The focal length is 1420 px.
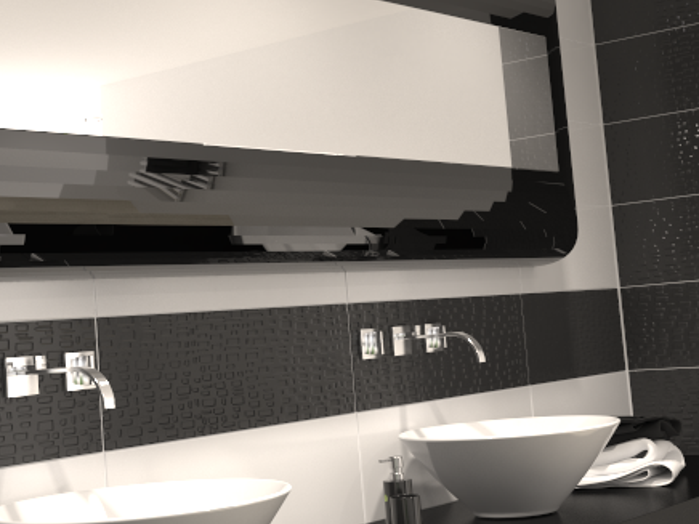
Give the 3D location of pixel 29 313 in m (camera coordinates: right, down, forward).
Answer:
(-0.64, 0.10, 2.85)

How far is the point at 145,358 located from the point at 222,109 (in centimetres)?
57

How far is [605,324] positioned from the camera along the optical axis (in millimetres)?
4741

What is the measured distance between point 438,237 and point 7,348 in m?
1.27

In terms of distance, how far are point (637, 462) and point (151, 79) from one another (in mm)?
1890

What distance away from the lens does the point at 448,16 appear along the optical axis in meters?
3.69

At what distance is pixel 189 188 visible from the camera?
2888mm

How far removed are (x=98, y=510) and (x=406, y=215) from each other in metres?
1.11

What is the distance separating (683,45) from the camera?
468 centimetres

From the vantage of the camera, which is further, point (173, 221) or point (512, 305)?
point (512, 305)

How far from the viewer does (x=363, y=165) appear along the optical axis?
3.34 meters

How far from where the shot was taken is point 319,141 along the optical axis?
3215 millimetres

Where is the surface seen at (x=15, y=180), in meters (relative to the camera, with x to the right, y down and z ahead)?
(-0.60, -0.15, 2.54)

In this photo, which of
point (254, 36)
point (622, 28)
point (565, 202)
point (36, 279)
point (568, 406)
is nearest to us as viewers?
point (36, 279)

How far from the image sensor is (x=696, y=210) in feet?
15.3

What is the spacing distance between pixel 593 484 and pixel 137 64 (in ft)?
6.20

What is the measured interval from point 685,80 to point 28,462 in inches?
108

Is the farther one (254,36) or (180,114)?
(254,36)

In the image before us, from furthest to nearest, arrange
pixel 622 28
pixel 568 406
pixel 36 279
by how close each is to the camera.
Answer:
pixel 622 28, pixel 568 406, pixel 36 279

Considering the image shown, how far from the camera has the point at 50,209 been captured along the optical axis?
103 inches

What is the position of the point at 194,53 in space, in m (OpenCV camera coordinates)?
(-0.32, -0.43, 2.91)

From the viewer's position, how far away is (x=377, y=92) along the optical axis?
3409 mm

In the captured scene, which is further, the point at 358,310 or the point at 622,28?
the point at 622,28
